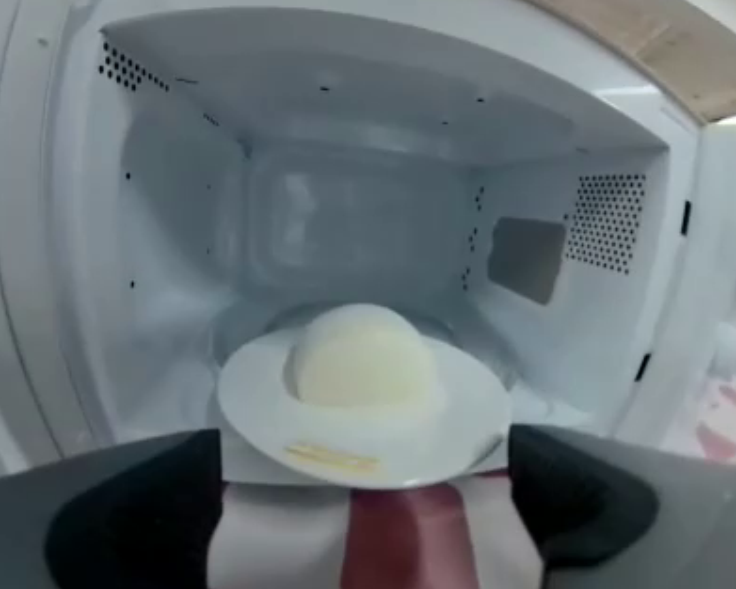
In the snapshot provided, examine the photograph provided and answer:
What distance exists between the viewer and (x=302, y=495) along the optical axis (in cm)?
14.4

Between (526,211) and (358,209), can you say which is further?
(358,209)

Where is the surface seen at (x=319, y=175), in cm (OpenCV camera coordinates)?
(-6.0, -14.5, 32.8)

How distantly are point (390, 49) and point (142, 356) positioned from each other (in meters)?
0.203

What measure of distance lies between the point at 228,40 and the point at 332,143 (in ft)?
0.745

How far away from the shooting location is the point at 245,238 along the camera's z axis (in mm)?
328

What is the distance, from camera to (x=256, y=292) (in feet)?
1.050

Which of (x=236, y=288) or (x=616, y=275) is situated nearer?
(x=616, y=275)

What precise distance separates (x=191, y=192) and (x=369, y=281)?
23.3 centimetres

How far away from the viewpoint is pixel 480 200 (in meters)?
0.334

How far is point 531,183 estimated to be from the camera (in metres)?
0.243

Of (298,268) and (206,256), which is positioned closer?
(206,256)

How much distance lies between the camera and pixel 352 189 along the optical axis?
0.340 m

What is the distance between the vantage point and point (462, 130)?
9.44 inches

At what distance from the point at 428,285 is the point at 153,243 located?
0.318 m

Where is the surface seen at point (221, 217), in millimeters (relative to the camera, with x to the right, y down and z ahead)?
(-160, -84, 283)

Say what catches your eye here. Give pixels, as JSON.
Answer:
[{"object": "white plate", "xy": [320, 450]}]

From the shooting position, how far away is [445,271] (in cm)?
38.4
